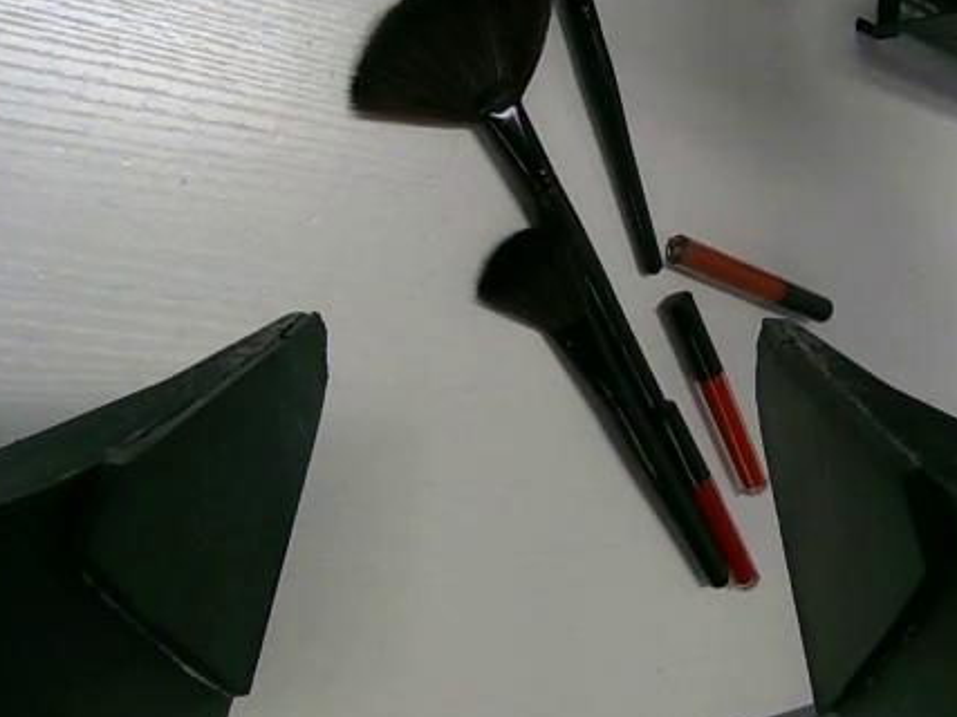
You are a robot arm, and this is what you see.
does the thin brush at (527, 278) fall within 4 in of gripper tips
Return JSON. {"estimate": false}
